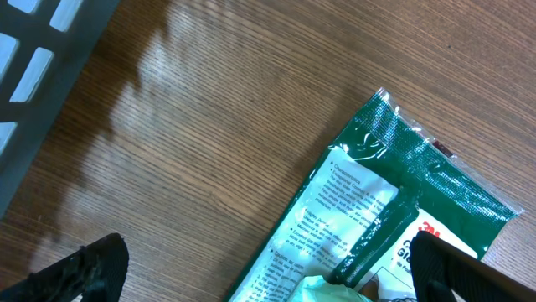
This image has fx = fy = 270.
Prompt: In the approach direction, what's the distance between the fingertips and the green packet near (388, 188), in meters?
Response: 0.078 meters

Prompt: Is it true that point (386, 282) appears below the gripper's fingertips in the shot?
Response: yes

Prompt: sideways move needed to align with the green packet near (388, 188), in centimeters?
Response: right: 7.9 centimeters

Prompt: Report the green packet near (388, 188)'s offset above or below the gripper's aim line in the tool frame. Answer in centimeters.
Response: down: 2.7 centimeters

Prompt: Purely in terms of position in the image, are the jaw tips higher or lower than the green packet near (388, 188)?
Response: lower

